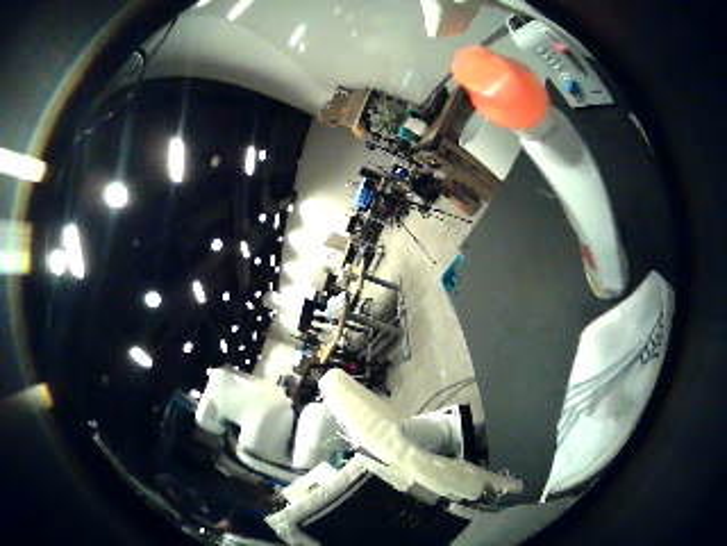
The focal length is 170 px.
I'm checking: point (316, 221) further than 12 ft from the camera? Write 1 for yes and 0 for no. 1
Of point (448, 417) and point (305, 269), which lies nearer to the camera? Point (448, 417).
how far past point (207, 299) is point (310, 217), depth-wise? About 8 ft.
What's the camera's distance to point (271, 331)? About 24 ft.
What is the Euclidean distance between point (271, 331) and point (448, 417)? About 28 ft.
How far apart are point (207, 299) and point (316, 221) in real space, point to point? About 14 ft.
